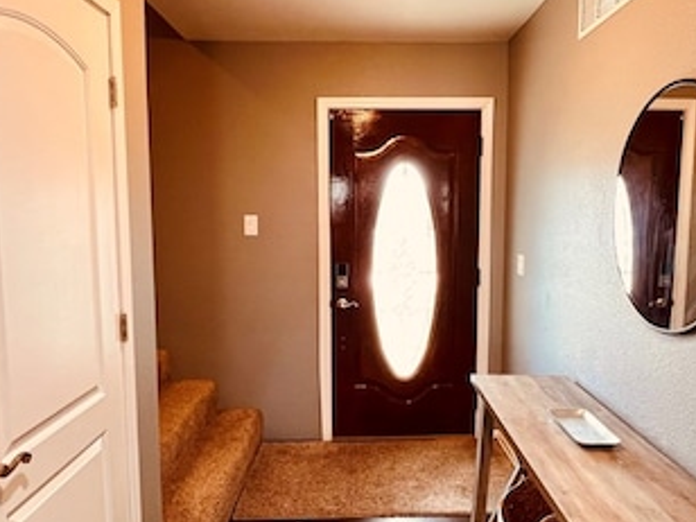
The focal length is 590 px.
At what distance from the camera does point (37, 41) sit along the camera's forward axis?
4.64 ft

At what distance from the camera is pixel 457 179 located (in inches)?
136

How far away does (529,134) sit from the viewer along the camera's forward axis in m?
3.00

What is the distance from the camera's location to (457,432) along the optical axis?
363cm

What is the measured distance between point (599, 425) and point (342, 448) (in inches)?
78.1

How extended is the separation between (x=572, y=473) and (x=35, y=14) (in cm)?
173

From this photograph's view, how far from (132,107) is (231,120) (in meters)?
1.41

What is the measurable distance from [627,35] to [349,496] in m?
2.33

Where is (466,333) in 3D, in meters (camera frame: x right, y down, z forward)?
(0.73, 0.45, 3.57)

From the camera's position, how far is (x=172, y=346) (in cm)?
355

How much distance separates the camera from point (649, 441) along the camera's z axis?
1.70 metres

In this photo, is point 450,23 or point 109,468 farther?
point 450,23

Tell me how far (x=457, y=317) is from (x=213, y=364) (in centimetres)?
151

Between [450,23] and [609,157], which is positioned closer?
[609,157]

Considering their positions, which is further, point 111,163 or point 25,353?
point 111,163

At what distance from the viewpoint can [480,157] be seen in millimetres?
3463

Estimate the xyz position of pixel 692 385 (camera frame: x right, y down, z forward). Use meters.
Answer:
(0.90, 0.33, 1.49)

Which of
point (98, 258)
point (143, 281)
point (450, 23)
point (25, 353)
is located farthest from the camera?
point (450, 23)

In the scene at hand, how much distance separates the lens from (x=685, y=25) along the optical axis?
60.8 inches

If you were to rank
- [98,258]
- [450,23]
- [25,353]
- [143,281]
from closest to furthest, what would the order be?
1. [25,353]
2. [98,258]
3. [143,281]
4. [450,23]

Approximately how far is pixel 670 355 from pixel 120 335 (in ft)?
5.39

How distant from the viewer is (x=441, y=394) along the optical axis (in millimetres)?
3599

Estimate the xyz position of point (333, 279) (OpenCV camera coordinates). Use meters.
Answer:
(-0.08, 0.12, 3.51)
